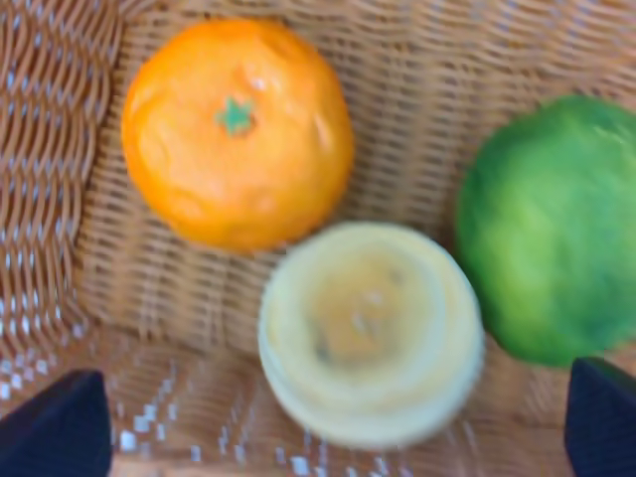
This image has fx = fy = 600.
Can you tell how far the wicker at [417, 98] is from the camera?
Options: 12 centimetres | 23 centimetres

23 centimetres

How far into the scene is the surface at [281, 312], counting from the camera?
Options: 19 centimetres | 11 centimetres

19 centimetres

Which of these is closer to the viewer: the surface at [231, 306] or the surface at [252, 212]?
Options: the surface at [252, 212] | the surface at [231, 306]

the surface at [252, 212]

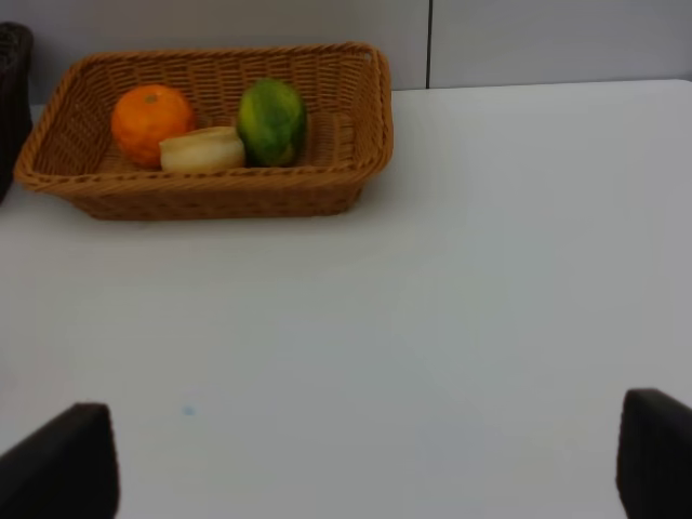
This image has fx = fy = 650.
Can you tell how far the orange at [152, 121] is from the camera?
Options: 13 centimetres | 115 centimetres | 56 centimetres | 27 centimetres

56 centimetres

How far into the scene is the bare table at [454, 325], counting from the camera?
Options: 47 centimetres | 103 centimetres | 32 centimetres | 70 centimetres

47 centimetres

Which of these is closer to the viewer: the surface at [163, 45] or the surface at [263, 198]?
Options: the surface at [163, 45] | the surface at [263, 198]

the surface at [263, 198]

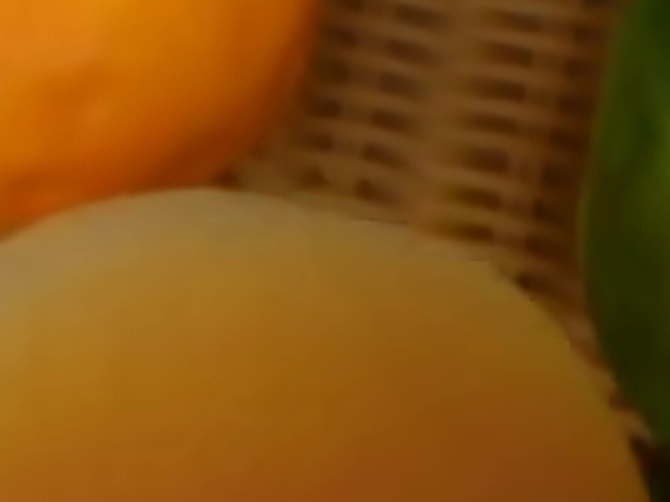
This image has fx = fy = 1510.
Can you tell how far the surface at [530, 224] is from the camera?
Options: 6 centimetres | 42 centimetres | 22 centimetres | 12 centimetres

22 centimetres

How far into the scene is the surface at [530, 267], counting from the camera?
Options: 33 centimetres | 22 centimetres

22 centimetres

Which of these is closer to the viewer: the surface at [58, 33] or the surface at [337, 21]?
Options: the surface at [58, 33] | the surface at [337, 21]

the surface at [58, 33]

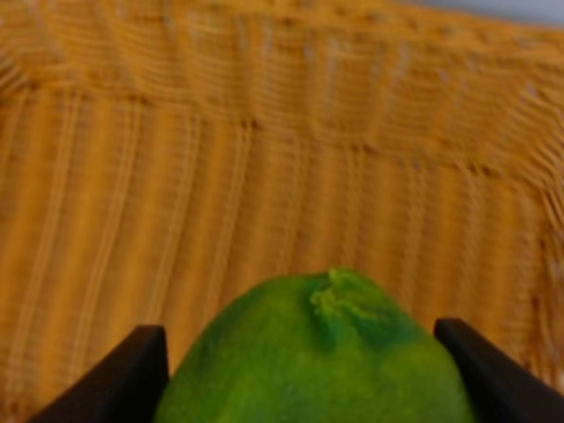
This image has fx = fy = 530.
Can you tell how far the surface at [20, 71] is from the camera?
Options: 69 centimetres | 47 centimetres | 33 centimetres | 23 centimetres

23 centimetres

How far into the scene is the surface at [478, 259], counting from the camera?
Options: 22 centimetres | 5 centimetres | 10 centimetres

22 centimetres

